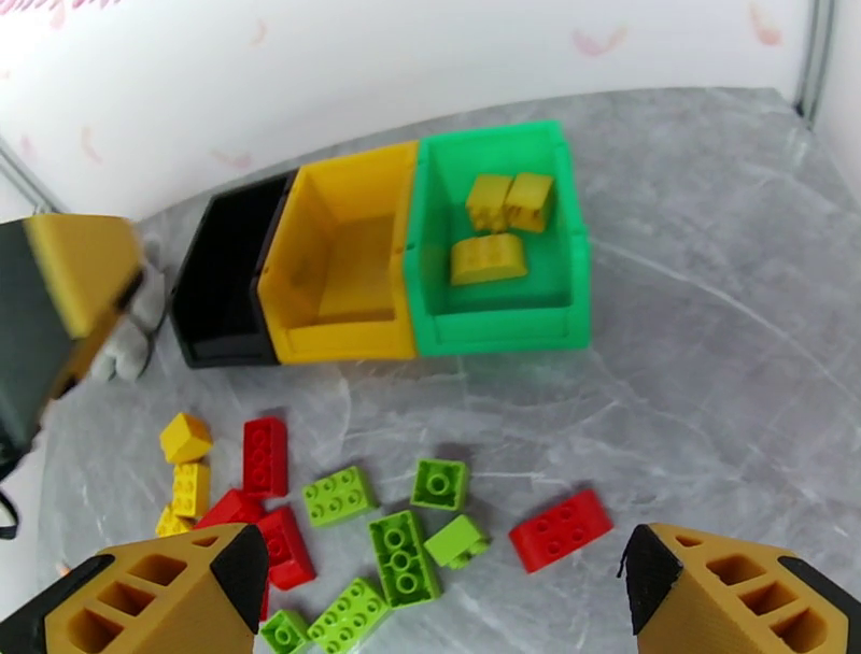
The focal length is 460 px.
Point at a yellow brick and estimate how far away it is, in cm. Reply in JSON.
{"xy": [186, 441], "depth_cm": 34.6}
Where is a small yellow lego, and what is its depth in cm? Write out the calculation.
Location: (485, 202)
Edges: (467, 200), (504, 204)
Apparent size = √((504 − 467)² + (204 − 200)²) = 37 px
Physical size ≈ 3.1 cm
Distance from the camera = focal length × physical size / apparent size = 460 × 3.1 / 37 = 38.5 cm
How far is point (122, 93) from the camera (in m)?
0.412
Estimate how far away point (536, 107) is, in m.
0.468
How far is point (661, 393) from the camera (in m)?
0.291
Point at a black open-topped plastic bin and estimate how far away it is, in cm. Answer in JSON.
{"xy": [216, 314], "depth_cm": 42.5}
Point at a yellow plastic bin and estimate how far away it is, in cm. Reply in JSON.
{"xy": [329, 289], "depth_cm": 41.2}
